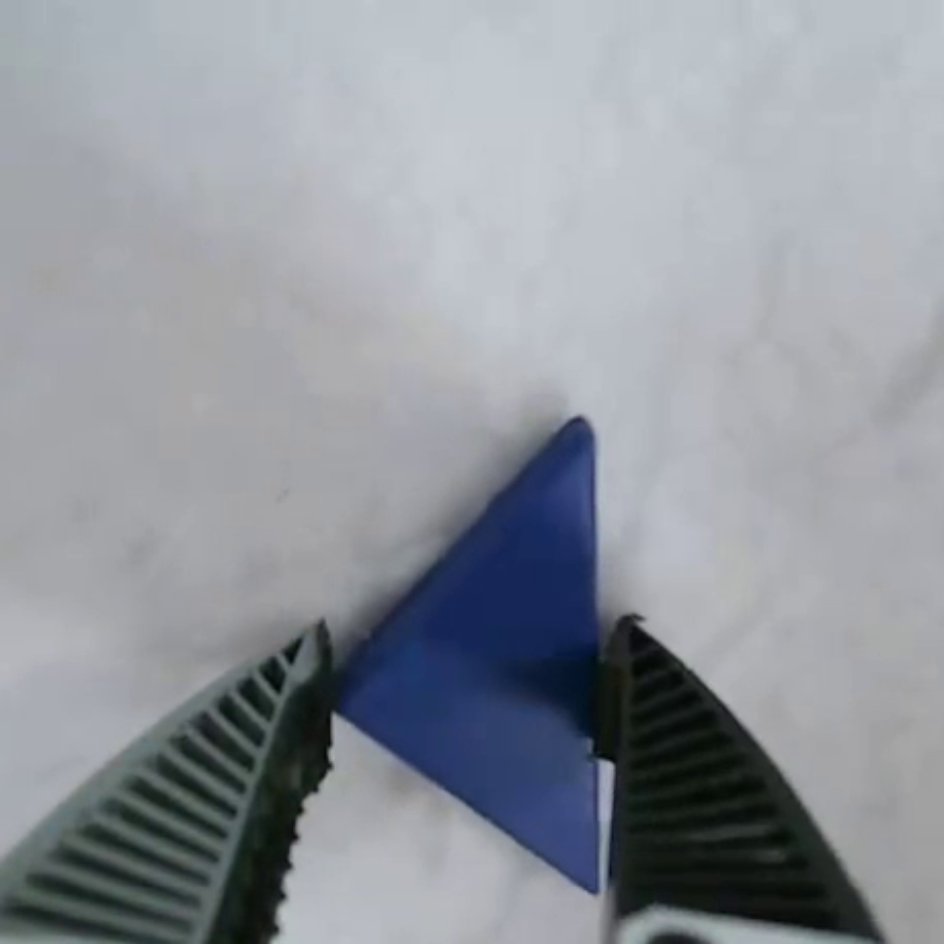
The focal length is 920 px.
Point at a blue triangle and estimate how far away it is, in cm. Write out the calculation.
Pixel: (473, 682)
Edges: (351, 655), (596, 655)
Apparent span = 596 - 351 = 245 px
Real span ≈ 3.0 cm
Depth = focal length · real span / apparent span = 920 · 3.0 / 245 = 11.3 cm
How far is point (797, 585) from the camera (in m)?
0.119
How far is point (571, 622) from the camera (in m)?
0.112
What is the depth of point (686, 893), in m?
0.081
